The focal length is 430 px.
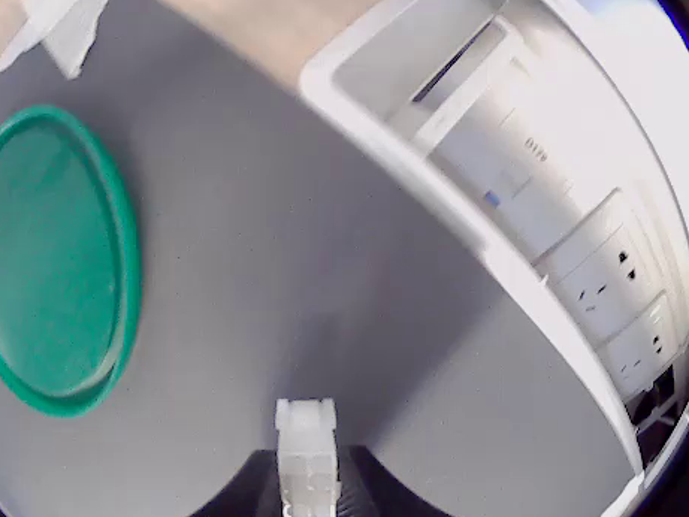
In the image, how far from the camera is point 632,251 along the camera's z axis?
0.176 metres

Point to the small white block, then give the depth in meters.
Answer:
(307, 462), 0.071 meters

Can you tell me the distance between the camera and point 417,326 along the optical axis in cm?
8.5

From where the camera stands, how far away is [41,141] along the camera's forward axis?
7.6 centimetres

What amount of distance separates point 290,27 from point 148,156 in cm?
4.3

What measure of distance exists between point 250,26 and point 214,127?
0.027m

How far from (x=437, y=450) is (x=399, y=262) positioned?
4.7cm

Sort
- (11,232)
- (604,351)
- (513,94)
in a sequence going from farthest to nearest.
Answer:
(604,351) → (513,94) → (11,232)

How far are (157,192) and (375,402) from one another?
0.211ft

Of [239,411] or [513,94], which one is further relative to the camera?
[513,94]

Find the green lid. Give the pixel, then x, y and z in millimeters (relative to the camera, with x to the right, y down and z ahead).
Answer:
(51, 260), at (-71, 2, 78)

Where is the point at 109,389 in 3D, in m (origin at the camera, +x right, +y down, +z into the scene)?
(-0.054, 0.032, 0.079)

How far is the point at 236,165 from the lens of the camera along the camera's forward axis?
0.268 feet

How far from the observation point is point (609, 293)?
0.194 m

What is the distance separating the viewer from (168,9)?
7.9 centimetres

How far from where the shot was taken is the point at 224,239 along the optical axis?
8.2cm

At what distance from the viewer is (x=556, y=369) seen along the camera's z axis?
8.8 cm

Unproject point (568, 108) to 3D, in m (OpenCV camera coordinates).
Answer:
(0.109, -0.070, 0.157)
